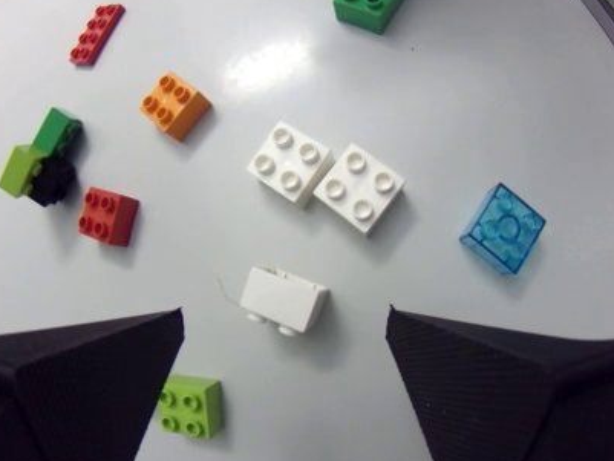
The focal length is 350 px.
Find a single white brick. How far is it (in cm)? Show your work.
Pixel: (285, 299)
Edges: (245, 286), (318, 315)
Apparent size = √((318 − 245)² + (315 − 286)²) = 79 px
Physical size ≈ 3.4 cm
Depth = focal length × physical size ÷ apparent size = 350 × 3.4 ÷ 79 = 15.1 cm
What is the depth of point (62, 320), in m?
0.22
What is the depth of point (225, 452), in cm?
17.5
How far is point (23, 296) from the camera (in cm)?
23.8
